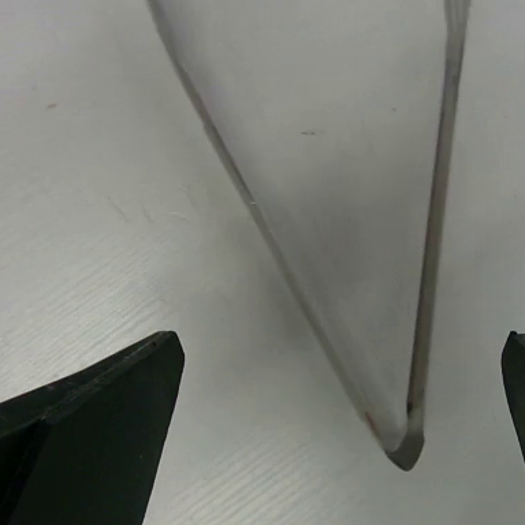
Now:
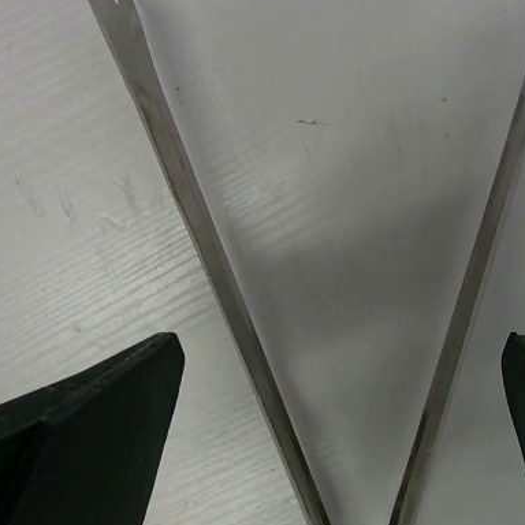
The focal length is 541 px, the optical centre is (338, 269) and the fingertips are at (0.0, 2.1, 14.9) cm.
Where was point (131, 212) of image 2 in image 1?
[195, 209]
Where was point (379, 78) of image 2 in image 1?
[350, 100]
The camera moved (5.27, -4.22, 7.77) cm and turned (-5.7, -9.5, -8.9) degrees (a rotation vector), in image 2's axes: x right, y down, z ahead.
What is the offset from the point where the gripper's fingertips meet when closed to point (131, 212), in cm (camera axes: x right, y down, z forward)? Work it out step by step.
Same point in image 1: (195, 209)
Lens distortion: small
With the camera's turn undone = (195, 209) rotated by (5.7, 9.5, 8.9) degrees = (301, 142)
Shift in x = 301 − 131 = 170 px
Pixels from centre = 301 − 338 = -37 px
Depth = (focal length × move right − pixels from centre × move ahead) ÷ shift = (541 × 5.27 − (-37) × 7.77) ÷ 170 = (2851.07 − (-287.49)) ÷ 170 = 3138.56 ÷ 170 = 18.5 cm
Right of the camera = (x − centre x) × depth ÷ focal length = (131 − 338) × 18.5 ÷ 541 = -7.1 cm
Down from the camera = (y − centre y) × depth ÷ focal length = (212 − 269) × 18.5 ÷ 541 = -1.9 cm
From the fingertips = (right, down, depth) − fingertips = (-7.1, -1.9, 18.5) − (0.0, 2.1, 14.9) = (-7.1, -4.0, 3.6) cm
If I closed now, would that point be between the fingertips? no
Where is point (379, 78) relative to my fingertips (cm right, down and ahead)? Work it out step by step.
Same point in image 1: (350, 100)
Lens distortion: small
With the camera's turn undone = (350, 100) rotated by (5.7, 9.5, 8.9) degrees = (475, 46)
Shift in x = 475 − 379 = 96 px
Pixels from centre = 475 − 338 = 137 px
Depth = (focal length × move right − pixels from centre × move ahead) ÷ shift = (541 × 5.27 − 137 × 7.77) ÷ 96 = (2851.07 − 1064.49) ÷ 96 = 1786.58 ÷ 96 = 18.6 cm
Right of the camera = (x − centre x) × depth ÷ focal length = (379 − 338) × 18.6 ÷ 541 = 1.4 cm
Down from the camera = (y − centre y) × depth ÷ focal length = (78 − 269) × 18.6 ÷ 541 = -6.6 cm
From the fingertips = (right, down, depth) − fingertips = (1.4, -6.6, 18.6) − (0.0, 2.1, 14.9) = (1.4, -8.7, 3.7) cm
If I closed now, would that point be between the fingertips? no
